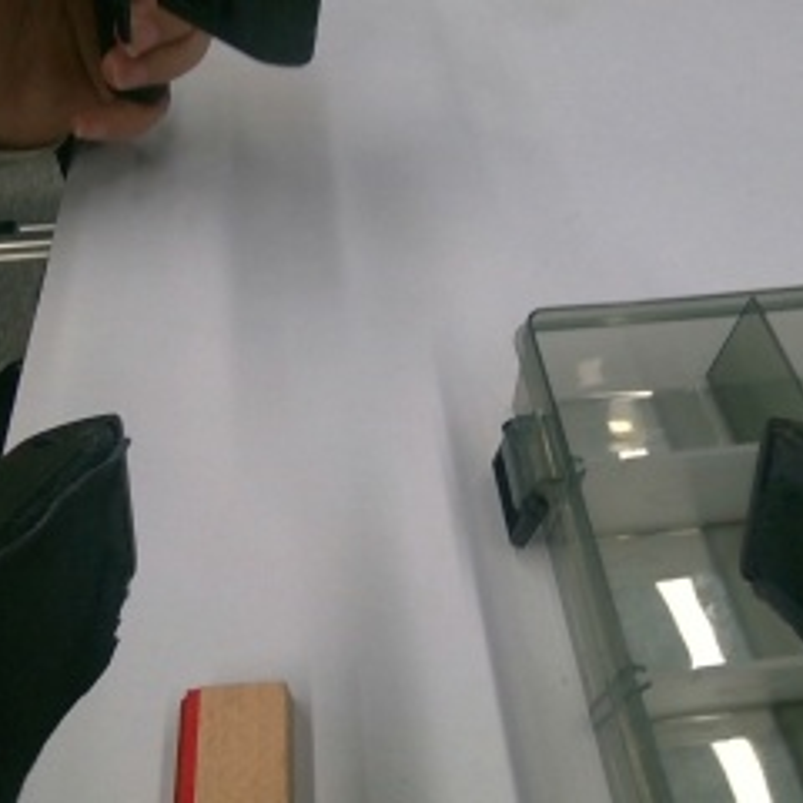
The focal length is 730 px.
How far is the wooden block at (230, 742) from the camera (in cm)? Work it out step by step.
True size ≈ 2.5 cm
Edge pixels: (179, 742), (289, 742)
Size in the image = 289 - 179 = 110 px
Depth = focal length * true size / size in the image = 730 * 2.5 / 110 = 16.6 cm
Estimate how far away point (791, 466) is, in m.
0.088
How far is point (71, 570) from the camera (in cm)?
7.8
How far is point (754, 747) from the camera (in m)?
0.171
